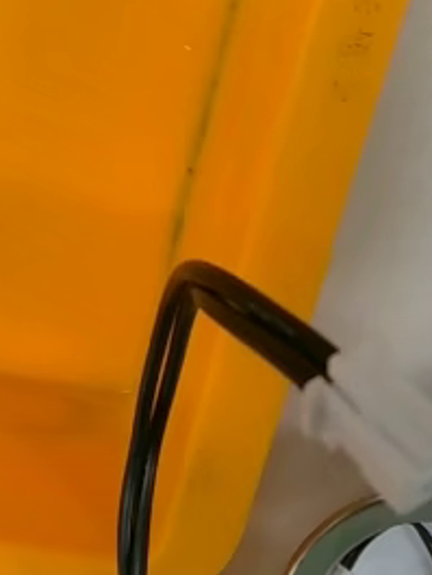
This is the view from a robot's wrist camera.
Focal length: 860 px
the spot at pixel (3,18) camera depth (millimeters): 200
camera-to-spot at pixel (291,294) distance (millimeters): 159
distance from camera to the spot at pixel (391,510) (millimeters): 224
measured depth of the spot at pixel (53,415) (millimeters): 223
the spot at pixel (16,519) z-depth (millimeters): 184
camera range to the spot at pixel (163,198) (millimeters): 219
